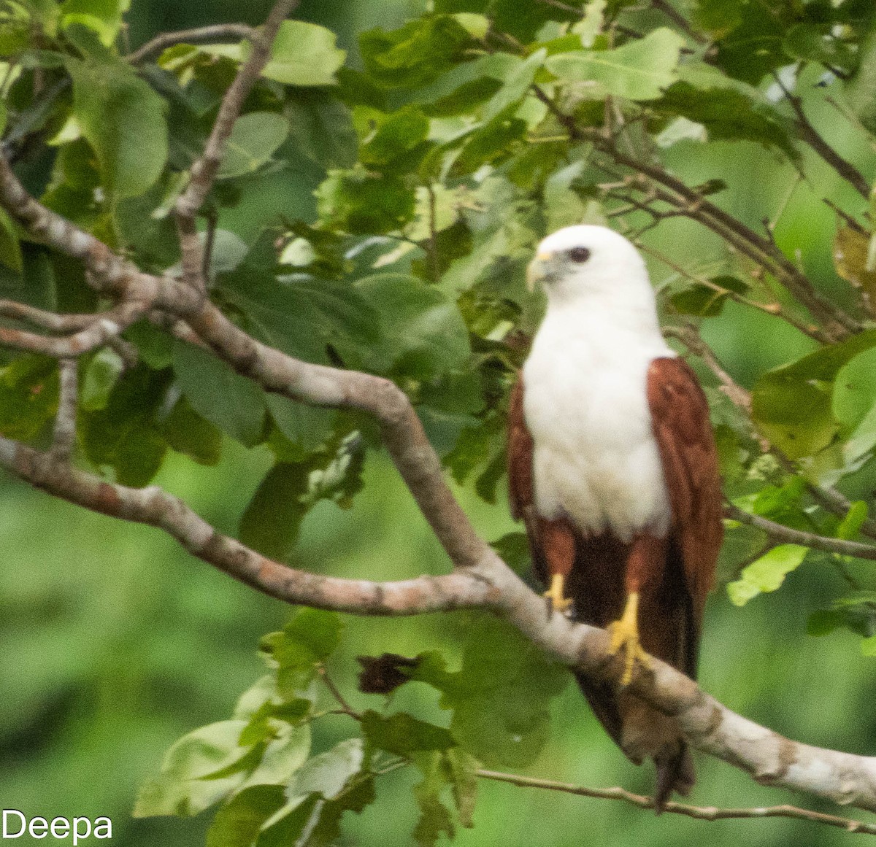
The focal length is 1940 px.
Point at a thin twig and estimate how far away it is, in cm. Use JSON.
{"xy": [717, 224], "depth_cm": 160.6}
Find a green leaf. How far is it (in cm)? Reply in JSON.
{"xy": [117, 117], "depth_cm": 120.5}
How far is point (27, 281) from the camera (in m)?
1.270
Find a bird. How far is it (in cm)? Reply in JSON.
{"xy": [617, 478], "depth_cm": 153.0}
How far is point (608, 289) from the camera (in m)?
1.533
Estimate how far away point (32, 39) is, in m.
1.249
